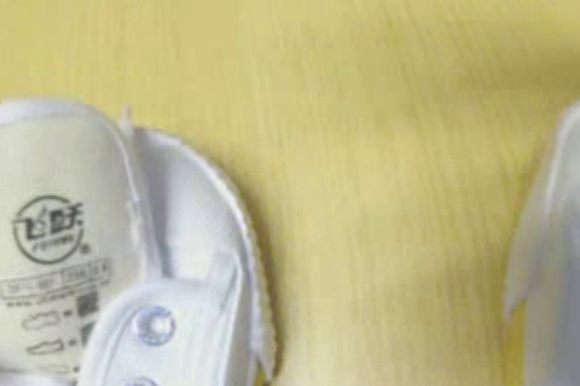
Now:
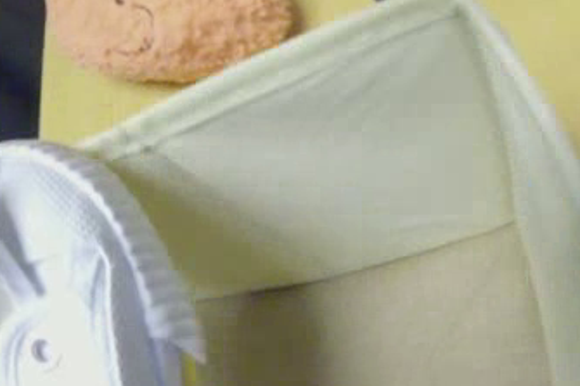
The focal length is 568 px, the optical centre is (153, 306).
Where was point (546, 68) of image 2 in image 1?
out of view
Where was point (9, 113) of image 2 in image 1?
out of view
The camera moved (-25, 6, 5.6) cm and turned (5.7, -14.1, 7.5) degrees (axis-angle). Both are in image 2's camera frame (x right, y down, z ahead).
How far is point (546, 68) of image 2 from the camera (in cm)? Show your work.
Match in image 1: out of view, so can't triangulate
Depth by eye ≈ 22.0 cm
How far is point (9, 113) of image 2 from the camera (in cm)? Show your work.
Match in image 1: out of view, so can't triangulate
Depth by eye ≈ 58.5 cm
